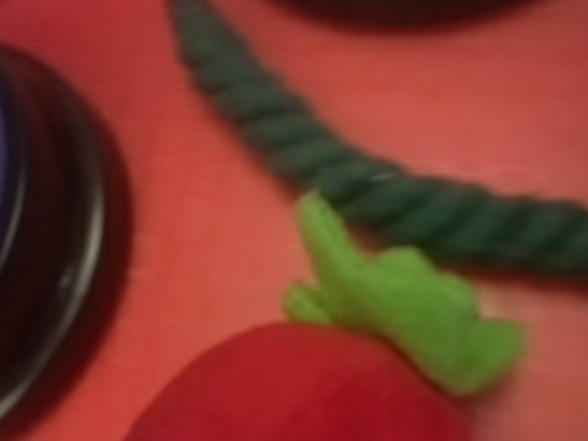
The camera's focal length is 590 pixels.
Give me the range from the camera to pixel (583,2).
Around 12.9 cm
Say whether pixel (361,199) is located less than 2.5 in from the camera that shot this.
No
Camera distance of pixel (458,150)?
Around 12.4 cm
